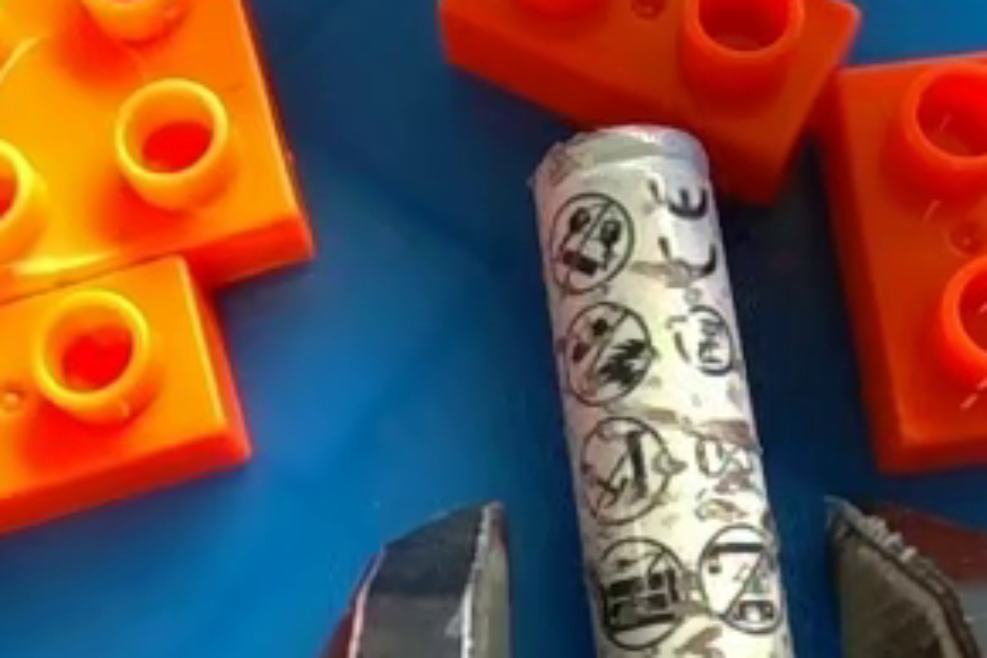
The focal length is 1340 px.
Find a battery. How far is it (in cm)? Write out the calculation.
Position in the image: (663, 452)
Edges: (572, 466), (753, 440)
Apparent size = √((753 - 572)² + (466 - 440)²) = 183 px
Real size ≈ 1.4 cm
Depth = focal length × real size / apparent size = 1340 × 1.4 / 183 = 10.3 cm
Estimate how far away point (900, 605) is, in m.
0.080
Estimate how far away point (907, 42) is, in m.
0.123
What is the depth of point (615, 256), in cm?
10.4
